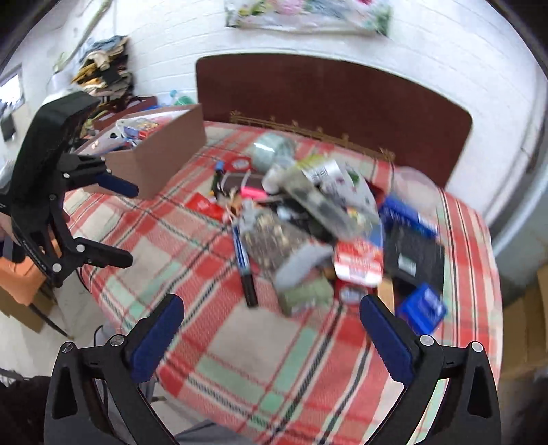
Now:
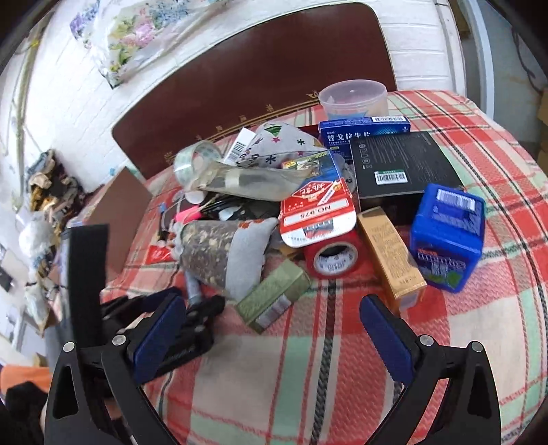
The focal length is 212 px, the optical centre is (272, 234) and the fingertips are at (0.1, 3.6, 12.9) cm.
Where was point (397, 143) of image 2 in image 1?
[422, 243]
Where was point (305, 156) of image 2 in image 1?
[364, 213]
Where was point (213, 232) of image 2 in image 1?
[286, 232]
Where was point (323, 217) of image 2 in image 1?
[363, 269]
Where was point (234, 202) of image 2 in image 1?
[295, 208]
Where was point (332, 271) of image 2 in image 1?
[346, 299]
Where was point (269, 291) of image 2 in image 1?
[308, 293]
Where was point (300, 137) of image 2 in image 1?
[368, 196]
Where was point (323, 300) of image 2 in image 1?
[333, 314]
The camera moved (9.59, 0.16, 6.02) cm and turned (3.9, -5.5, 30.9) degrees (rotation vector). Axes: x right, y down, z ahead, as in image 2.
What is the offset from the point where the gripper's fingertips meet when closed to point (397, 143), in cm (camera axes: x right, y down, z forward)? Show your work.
Match in image 1: (422, 243)
Lens distortion: too large to triangulate
Depth: about 17.6 cm
Right of the camera: about 12.9 cm
Down from the camera: about -9.4 cm
Offset = (right, down, depth) - fingertips = (12.9, -9.4, 17.6) - (0.1, 3.6, 12.9) = (12.8, -13.0, 4.7) cm
Between the fingers? no
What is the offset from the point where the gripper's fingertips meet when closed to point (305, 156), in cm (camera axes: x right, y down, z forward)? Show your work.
Match in image 1: (364, 213)
Lens distortion: too large to triangulate
Depth: about 22.8 cm
Right of the camera: about 3.7 cm
Down from the camera: about -8.9 cm
Offset = (right, down, depth) - fingertips = (3.7, -8.9, 22.8) - (0.1, 3.6, 12.9) = (3.6, -12.5, 9.9) cm
Between the fingers? no
